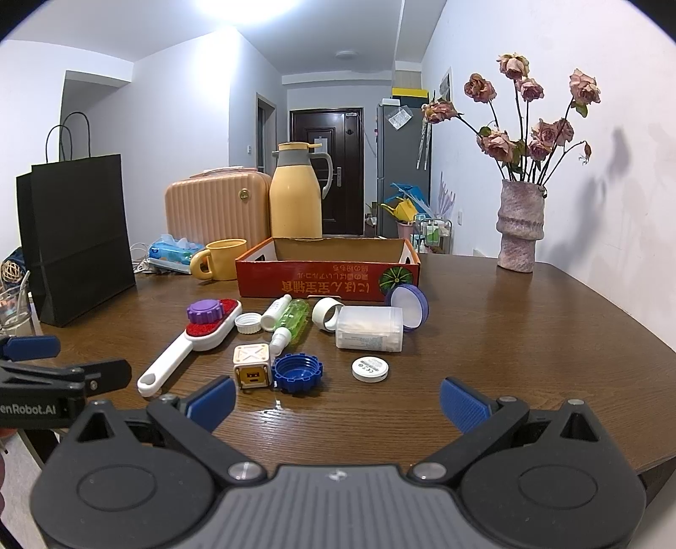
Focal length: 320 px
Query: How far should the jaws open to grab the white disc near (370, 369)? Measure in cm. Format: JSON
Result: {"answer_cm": 4.1}
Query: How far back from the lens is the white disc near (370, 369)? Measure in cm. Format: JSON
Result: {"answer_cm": 34.5}
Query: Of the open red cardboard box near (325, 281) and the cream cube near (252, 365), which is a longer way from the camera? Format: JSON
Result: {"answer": "open red cardboard box"}
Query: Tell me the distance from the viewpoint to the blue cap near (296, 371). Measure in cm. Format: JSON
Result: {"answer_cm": 34.2}
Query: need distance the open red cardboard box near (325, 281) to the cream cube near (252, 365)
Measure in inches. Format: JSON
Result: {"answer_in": 10.2}
